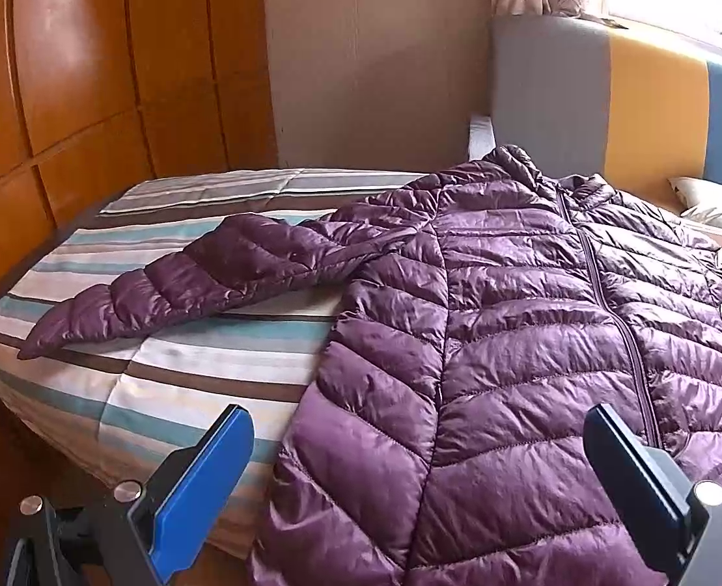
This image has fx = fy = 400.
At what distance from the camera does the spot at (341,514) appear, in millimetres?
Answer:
around 200 millimetres
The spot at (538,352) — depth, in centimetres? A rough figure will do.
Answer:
around 28 centimetres
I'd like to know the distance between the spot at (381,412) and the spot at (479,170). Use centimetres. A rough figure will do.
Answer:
around 39 centimetres
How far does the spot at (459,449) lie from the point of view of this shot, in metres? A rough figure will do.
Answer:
around 0.22 metres
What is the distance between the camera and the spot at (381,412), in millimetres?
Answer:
around 254 millimetres
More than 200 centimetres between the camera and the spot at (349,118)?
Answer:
no
